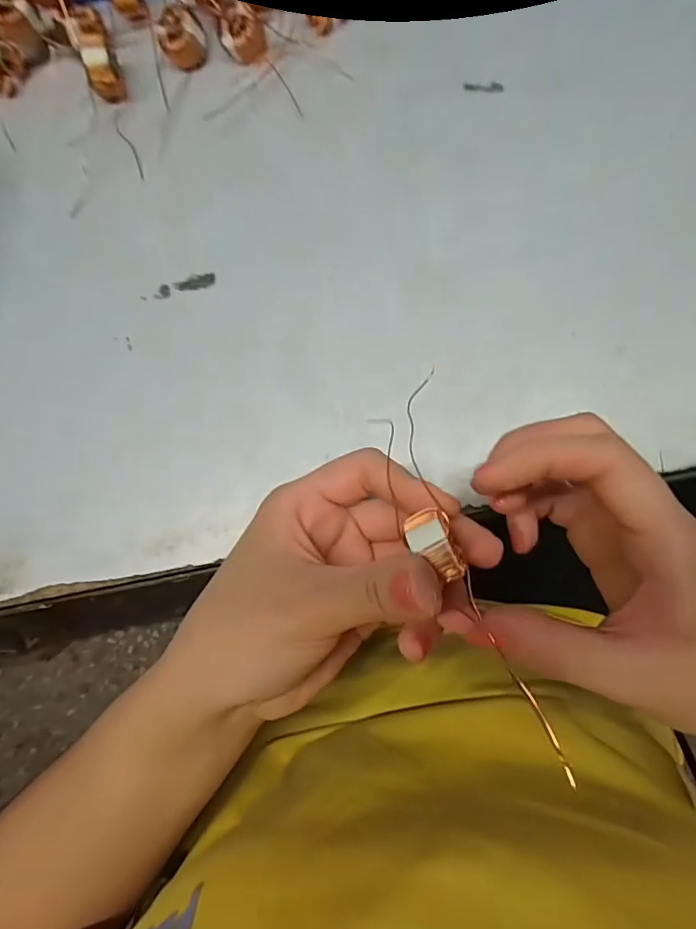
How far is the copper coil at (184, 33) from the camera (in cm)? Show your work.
Edge pixels: (165, 6), (198, 69)
Real size: about 3.9 cm
Size in the image = sqrt((198 - 165)^2 + (69 - 6)^2) = 71 px
Focal length: about 470 px
Depth = focal length * real size / size in the image = 470 * 3.9 / 71 = 25.8 cm
